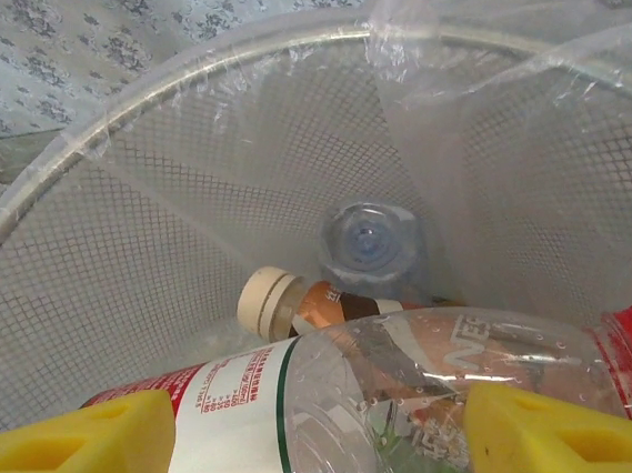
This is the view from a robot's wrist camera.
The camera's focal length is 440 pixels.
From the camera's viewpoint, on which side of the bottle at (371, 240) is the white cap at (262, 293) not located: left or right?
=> right
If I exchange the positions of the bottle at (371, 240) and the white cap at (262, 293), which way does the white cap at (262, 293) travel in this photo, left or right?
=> right
